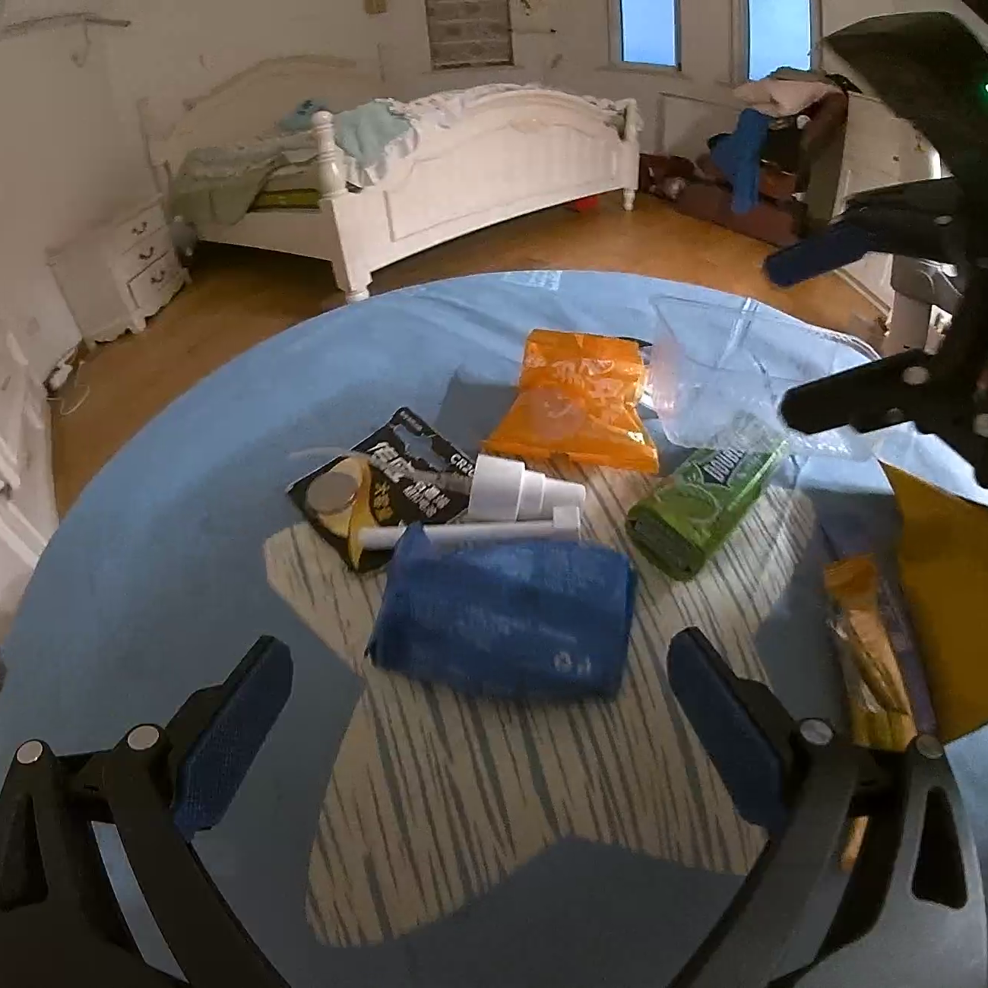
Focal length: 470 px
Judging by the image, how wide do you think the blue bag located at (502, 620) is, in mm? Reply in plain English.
From the image, the width of the blue bag located at (502, 620) is estimated at 42 mm.
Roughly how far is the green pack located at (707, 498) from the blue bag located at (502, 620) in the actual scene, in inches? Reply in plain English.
Measured point to point, the green pack located at (707, 498) and the blue bag located at (502, 620) are 3.1 in apart.
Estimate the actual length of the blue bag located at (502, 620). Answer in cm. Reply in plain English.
The length of the blue bag located at (502, 620) is about 6.7 cm.
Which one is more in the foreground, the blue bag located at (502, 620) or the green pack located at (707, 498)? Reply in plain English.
Depth-wise, of the blue bag located at (502, 620) and the green pack located at (707, 498), the nearer is the blue bag.
